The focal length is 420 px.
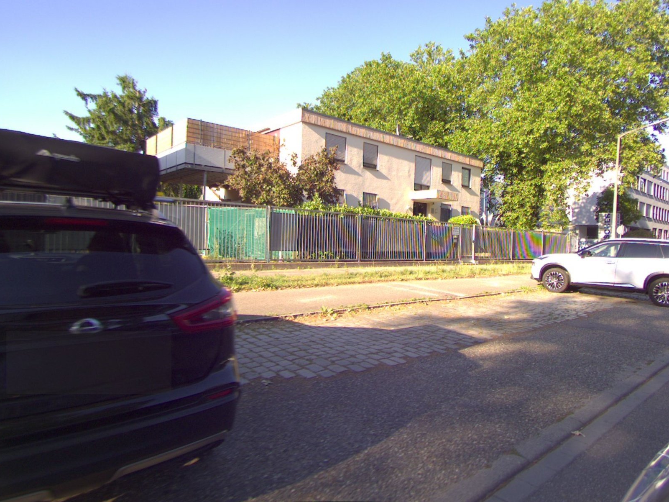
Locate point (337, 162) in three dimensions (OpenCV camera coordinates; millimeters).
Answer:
(157, -3815, 18430)

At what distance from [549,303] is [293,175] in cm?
1147

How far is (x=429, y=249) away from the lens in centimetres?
1951

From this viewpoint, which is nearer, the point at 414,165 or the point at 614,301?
the point at 614,301

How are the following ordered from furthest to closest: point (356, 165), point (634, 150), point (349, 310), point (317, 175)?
point (634, 150)
point (356, 165)
point (317, 175)
point (349, 310)

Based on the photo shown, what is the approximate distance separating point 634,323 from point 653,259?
4070mm

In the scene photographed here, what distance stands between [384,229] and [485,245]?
806cm

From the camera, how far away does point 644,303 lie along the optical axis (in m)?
10.4

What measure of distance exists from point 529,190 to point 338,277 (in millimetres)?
24687

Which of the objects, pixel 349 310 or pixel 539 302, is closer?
pixel 349 310

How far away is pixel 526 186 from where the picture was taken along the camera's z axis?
30943 millimetres

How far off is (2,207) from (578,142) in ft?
102

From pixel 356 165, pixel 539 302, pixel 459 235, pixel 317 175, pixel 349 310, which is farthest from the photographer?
pixel 356 165

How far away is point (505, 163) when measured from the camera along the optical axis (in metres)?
31.9

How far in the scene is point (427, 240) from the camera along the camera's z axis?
63.6 ft

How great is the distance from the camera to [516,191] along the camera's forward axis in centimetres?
3231

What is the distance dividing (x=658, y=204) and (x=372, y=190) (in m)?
61.3

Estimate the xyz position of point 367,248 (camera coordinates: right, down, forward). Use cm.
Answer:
(138, -9, 1705)

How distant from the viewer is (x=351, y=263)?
16.3m

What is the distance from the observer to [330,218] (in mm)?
15792

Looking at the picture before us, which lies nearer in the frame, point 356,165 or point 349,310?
point 349,310

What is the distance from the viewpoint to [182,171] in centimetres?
2088

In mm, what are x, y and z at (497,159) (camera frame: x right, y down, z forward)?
(14021, -7590, 35416)
